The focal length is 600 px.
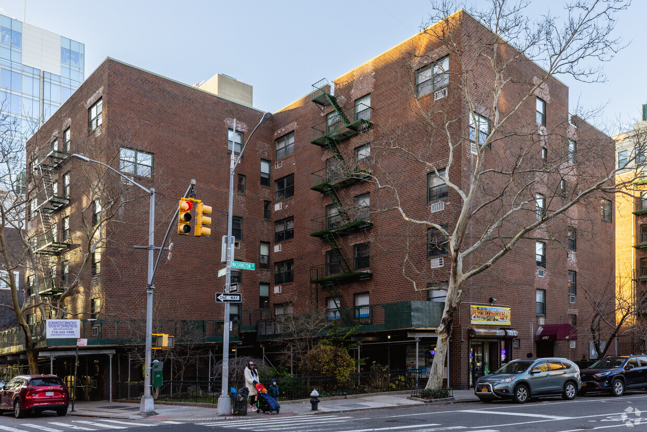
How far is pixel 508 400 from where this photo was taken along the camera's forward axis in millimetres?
21844

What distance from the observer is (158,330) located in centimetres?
3219

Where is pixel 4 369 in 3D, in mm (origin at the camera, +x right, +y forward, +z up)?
(-25938, 48750, -12491)

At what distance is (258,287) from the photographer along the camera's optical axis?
133 ft

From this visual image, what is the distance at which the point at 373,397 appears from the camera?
23594 millimetres

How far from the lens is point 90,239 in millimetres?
29141

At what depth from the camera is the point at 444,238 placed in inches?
1197

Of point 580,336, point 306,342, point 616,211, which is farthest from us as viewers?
point 616,211

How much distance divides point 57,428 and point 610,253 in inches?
1437

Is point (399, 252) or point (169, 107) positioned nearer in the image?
point (399, 252)

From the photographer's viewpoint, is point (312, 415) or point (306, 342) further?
point (306, 342)

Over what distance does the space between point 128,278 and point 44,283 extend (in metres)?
7.65

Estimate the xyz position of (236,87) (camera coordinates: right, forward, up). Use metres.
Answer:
(-6.56, 44.94, 9.63)

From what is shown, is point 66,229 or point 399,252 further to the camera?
point 66,229

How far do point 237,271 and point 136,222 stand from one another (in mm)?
8071

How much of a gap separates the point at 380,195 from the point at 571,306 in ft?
44.8

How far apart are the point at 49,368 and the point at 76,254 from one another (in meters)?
10.9

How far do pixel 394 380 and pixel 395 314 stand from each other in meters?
2.91

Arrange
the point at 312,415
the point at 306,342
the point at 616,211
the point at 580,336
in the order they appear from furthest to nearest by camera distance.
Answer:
the point at 616,211, the point at 580,336, the point at 306,342, the point at 312,415

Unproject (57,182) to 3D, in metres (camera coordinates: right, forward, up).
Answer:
(-17.49, 39.31, 2.23)

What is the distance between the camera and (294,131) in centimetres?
4144

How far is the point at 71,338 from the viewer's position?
2730 cm

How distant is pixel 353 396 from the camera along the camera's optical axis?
2397 cm
